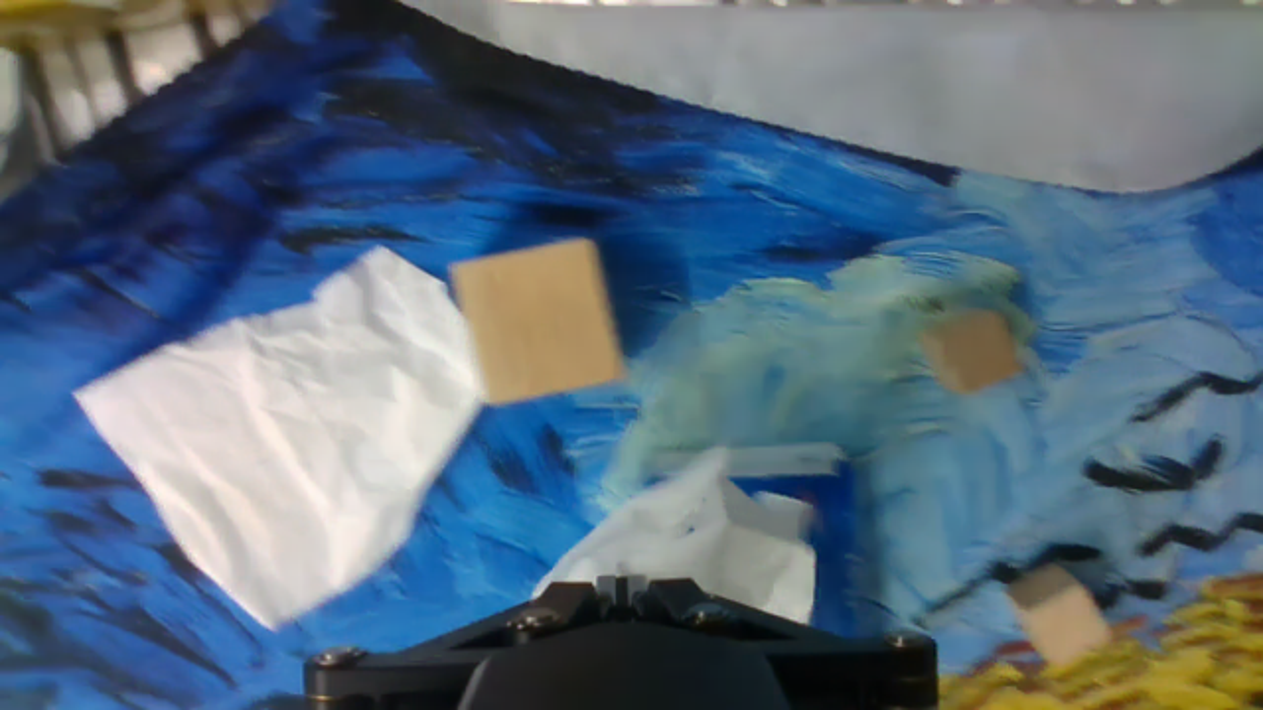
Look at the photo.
If something struck the large wooden block at (971, 352) on its left as seen in the photo, would the large wooden block at (971, 352) move toward the middle or the edge of the frame?
(a) the middle
(b) the edge
(b)
Scanning the image right to left, which of the large wooden block at (971, 352) or the wooden cube at (533, 296) would the arm reach last?
(a) the wooden cube
(b) the large wooden block
(a)
Suppose a toy car drives from the white napkin at (283, 425) straight to the photo's left side. Does it have to cross the middle of the photo?
(a) yes
(b) no
(b)
